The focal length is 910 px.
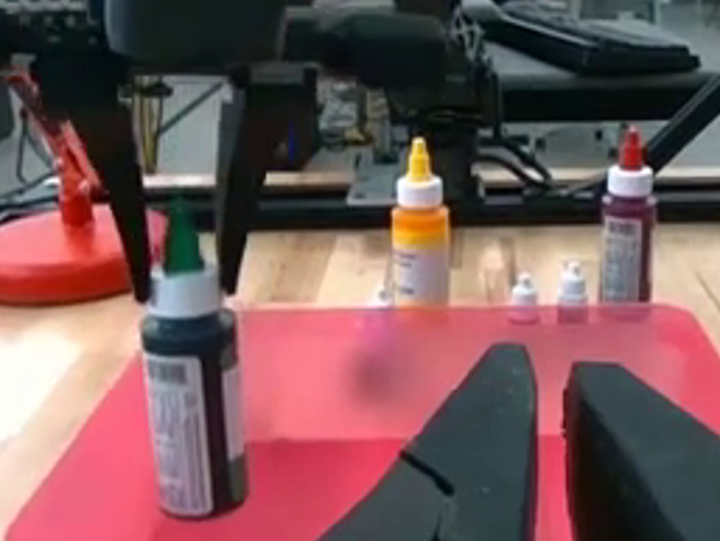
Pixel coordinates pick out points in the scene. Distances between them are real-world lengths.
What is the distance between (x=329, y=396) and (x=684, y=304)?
0.287m

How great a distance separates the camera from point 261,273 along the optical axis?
2.445ft

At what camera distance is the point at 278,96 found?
347mm

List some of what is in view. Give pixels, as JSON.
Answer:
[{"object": "small dark food coloring bottle", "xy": [191, 405]}]

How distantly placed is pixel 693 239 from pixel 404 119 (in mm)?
267

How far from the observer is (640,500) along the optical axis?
2.88 inches

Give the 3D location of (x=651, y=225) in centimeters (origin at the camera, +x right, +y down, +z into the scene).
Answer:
(18.8, -2.9, 56.4)

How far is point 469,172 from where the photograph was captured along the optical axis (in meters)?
0.810

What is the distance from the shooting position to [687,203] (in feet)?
2.589

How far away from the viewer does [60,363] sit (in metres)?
0.613

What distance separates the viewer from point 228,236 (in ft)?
1.241

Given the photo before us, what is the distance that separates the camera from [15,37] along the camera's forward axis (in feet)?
1.051

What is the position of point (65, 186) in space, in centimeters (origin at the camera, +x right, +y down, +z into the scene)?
(-22.9, -6.8, 74.8)
